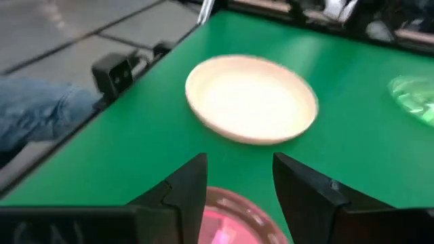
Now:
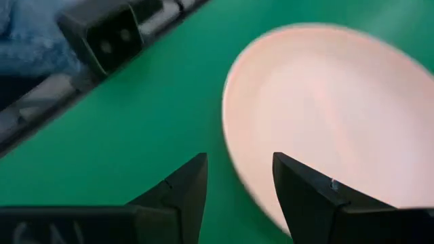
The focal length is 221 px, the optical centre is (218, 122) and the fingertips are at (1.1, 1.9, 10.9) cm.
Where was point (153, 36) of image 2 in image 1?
[136, 78]
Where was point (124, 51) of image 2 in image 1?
[124, 83]
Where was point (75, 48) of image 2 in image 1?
[99, 83]
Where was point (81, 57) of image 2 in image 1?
[103, 89]
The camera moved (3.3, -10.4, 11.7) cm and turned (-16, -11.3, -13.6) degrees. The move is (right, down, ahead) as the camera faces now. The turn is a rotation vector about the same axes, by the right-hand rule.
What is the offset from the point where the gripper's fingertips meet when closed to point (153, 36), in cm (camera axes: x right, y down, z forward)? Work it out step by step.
Match in image 1: (136, 78)
Lens distortion: small
Corrected for the turn = (136, 78) rotated by (16, 11.3, 13.6) degrees = (197, -2)
Parallax in x = 197 - 153 = 44 px
Pixels from centre = 197 - 218 = -21 px
Depth = (focal length × move right - pixels from centre × move ahead) / parallax = (221 × 3.3 - (-21) × 11.7) / 44 = (729.3 - (-245.7)) / 44 = 975 / 44 = 22.2 cm
Right of the camera = (x - centre x) × depth / focal length = (153 - 218) × 22.2 / 221 = -6.5 cm
Down from the camera = (y - centre y) × depth / focal length = (36 - 122) × 22.2 / 221 = -8.6 cm
From the fingertips = (right, down, depth) - fingertips = (-6.5, -8.6, 22.2) - (1.1, 1.9, 10.9) = (-7.6, -10.5, 11.3) cm
If I closed now, would that point be between the fingertips? no
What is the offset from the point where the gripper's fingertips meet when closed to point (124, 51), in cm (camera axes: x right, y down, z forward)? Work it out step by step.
Match in image 1: (124, 83)
Lens distortion: small
Corrected for the turn = (124, 83) rotated by (16, 11.3, 13.6) degrees = (184, 1)
Parallax in x = 184 - 124 = 60 px
Pixels from centre = 184 - 218 = -34 px
Depth = (focal length × move right - pixels from centre × move ahead) / parallax = (221 × 3.3 - (-34) × 11.7) / 60 = (729.3 - (-397.8)) / 60 = 1127.1 / 60 = 18.8 cm
Right of the camera ≈ -8.1 cm
Down from the camera ≈ -6.2 cm
From the fingertips = (right, down, depth) - fingertips = (-8.1, -6.2, 18.8) - (1.1, 1.9, 10.9) = (-9.2, -8.1, 7.9) cm
If I closed now, would that point be between the fingertips? no
